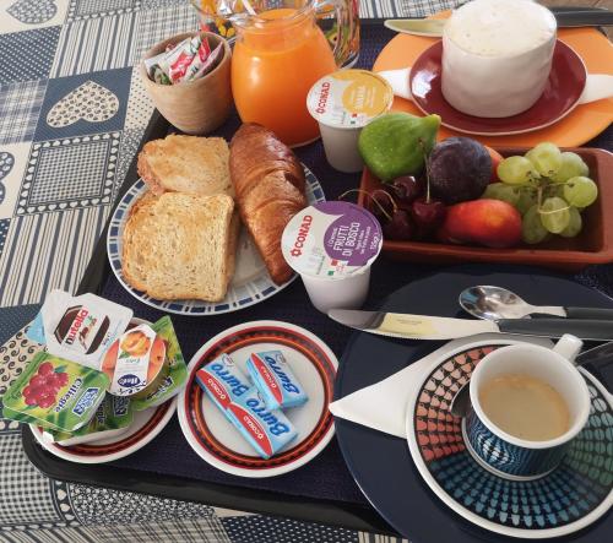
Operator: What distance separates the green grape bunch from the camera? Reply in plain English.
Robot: The green grape bunch appears at a camera distance of 67.4 cm.
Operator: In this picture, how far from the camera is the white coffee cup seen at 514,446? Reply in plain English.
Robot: The camera is separated from the white coffee cup seen at 514,446 by 54.0 cm.
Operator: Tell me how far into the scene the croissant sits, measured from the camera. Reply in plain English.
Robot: The croissant has a depth from the camera of 71.7 cm.
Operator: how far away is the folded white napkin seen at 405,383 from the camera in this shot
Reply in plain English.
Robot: The estimated depth of the folded white napkin seen at 405,383 from the camera is 61.7 cm.
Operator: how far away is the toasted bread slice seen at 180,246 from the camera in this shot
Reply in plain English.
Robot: The z-distance from the camera to the toasted bread slice seen at 180,246 is 73.5 cm.
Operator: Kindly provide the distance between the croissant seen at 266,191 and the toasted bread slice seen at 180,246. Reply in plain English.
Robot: The segment joining the croissant seen at 266,191 and the toasted bread slice seen at 180,246 has a length of 8.2 cm.
